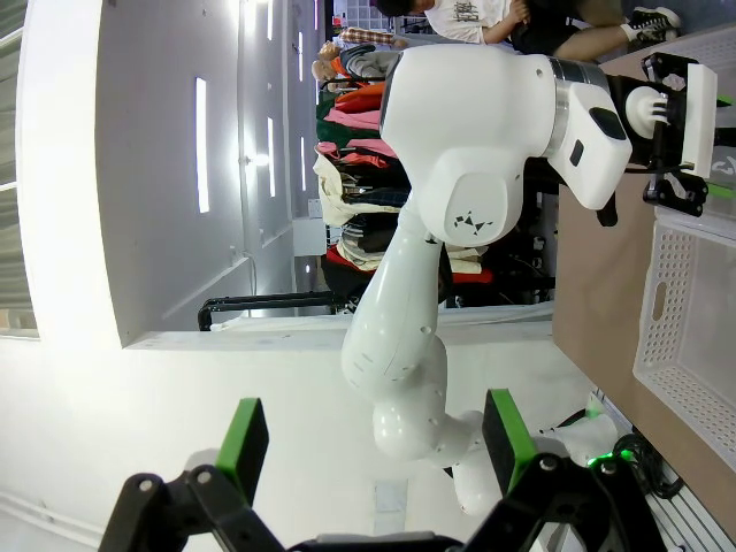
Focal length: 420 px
Operator: Checking: how far is the spot at pixel column 90, row 483 from my camera right now? Report lengths in feet.
Robot: 6.5ft.
Operator: Checking: how far is the spot at pixel column 304, row 317 from my camera right now? Report lengths in feet.
Robot: 7.6ft.
Operator: Checking: how far is the spot at pixel column 324, row 105 from my camera right now? Report lengths in feet.
Robot: 6.2ft.
Operator: Checking: how far is the spot at pixel column 128, row 151 from my camera right now? Report lengths in feet.
Robot: 6.4ft.
Operator: Checking: how far is the spot at pixel column 31, row 109 from my camera right now? Report lengths in feet.
Robot: 5.0ft.
Operator: Checking: how far is the spot at pixel column 345, row 462 from my camera right now? Report lengths in feet.
Robot: 6.4ft.
Operator: Guess how far the spot at pixel column 316, row 438 is from the lens. Report lengths in feet.
Robot: 6.3ft.
